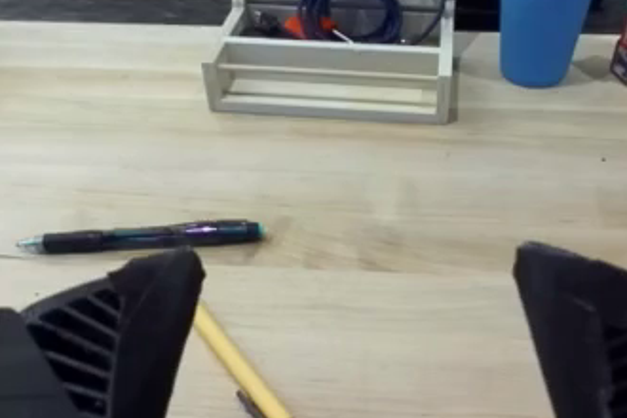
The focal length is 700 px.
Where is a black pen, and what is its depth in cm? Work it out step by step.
Location: (221, 232)
Edge pixels: (17, 243), (262, 230)
Apparent size = sqrt((262 - 17)^2 + (243 - 230)^2) = 245 px
True size ≈ 14.6 cm
Depth = focal length * true size / apparent size = 700 * 14.6 / 245 = 41.7 cm
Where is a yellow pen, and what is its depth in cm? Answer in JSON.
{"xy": [263, 405], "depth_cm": 32.5}
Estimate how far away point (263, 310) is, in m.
0.38
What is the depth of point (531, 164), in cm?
47.9
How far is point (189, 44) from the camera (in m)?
0.62
